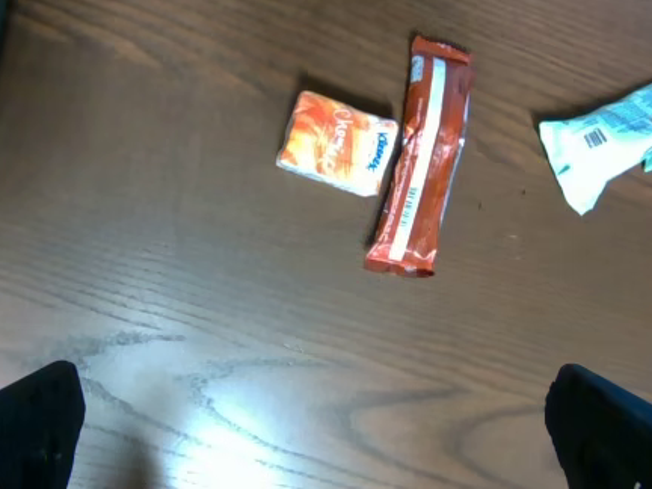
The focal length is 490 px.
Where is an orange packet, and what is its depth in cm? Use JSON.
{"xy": [403, 249], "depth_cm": 34.8}
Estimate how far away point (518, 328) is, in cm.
39.3
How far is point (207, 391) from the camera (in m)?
0.362
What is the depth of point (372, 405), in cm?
38.0
